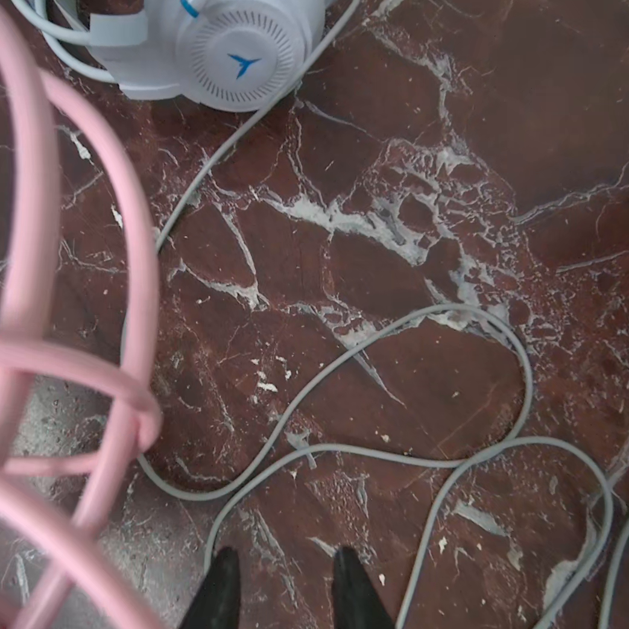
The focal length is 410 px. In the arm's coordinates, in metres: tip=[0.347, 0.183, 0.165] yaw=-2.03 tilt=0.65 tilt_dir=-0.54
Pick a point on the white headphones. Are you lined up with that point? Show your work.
White headphones: pixel (236, 42)
Going straight down, the gripper lands at: (265, 473)
Error right in the picture ≈ -0.017 m
Error up in the picture ≈ 0.213 m
Picture right, in the arm's axes = (cos(yaw), sin(yaw)) = (cos(-2.03), sin(-2.03)) = (-0.443, -0.896)
Picture up, in the arm's axes = (-sin(yaw), cos(yaw)) = (0.896, -0.443)
Move = error right · picture right + error up · picture up = -0.017 · (-0.443, -0.896) + 0.213 · (0.896, -0.443) = (0.198, -0.079) m
Goal = tip + move = (0.347, 0.183) + (0.198, -0.079) = (0.545, 0.104) m
Length of the move = √(0.198² + (-0.079)²) = 0.213 m
Lined up (within 0.02 m)? 0.213 ≥ 0.02, so no
